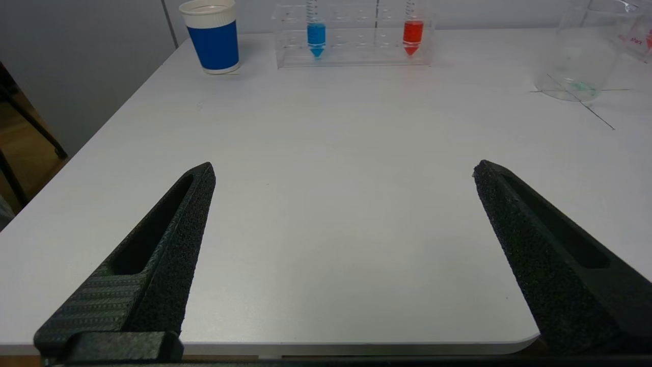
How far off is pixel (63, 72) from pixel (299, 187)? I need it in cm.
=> 83.1
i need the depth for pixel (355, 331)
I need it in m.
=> 0.214
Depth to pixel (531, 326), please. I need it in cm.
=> 21.2
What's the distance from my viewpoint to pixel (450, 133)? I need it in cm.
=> 37.7
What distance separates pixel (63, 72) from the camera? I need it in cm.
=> 80.3
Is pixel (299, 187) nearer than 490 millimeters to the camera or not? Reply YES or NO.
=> YES
